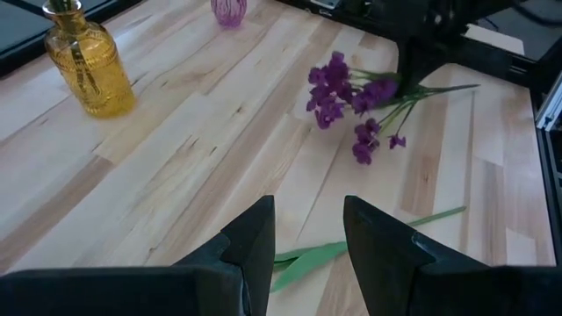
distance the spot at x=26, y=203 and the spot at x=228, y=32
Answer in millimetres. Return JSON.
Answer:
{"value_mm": 392}
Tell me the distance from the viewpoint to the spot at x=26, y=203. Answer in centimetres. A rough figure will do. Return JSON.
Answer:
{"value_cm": 29}
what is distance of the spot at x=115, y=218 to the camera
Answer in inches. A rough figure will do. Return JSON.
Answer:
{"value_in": 11}
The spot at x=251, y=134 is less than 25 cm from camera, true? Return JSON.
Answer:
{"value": false}
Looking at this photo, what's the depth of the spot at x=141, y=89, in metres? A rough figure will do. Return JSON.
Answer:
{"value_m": 0.40}
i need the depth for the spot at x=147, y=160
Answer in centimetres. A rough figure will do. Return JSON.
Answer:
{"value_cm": 33}
